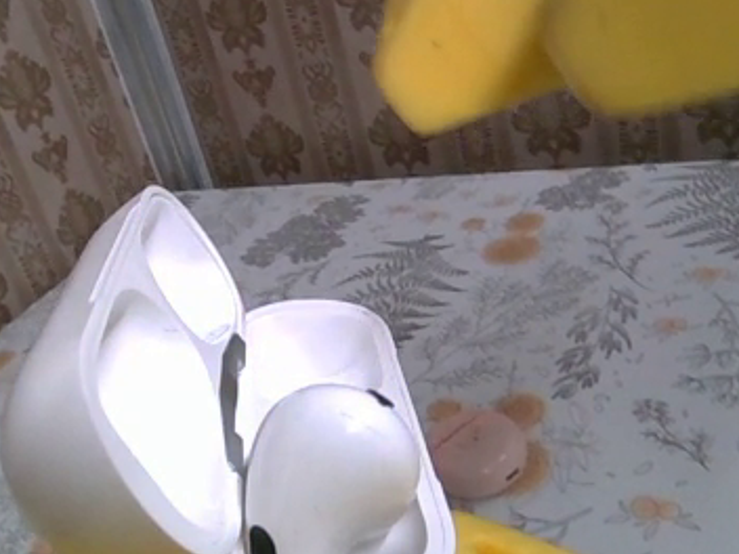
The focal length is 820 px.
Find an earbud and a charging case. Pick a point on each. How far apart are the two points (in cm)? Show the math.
Earbud: at (334, 460), depth ≈ 6.7 cm
Charging case: at (120, 475), depth ≈ 5.7 cm
Gap across the image ≈ 1.5 cm
Depth gap = 6.7 − 5.7 = 1.0 cm
Distance = √(gap across the image² + depth gap²) = √(1.5² + 1.0²) = 1.8 cm
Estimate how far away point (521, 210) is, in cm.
62.4
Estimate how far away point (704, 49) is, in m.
0.08
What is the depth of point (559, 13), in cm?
8.7
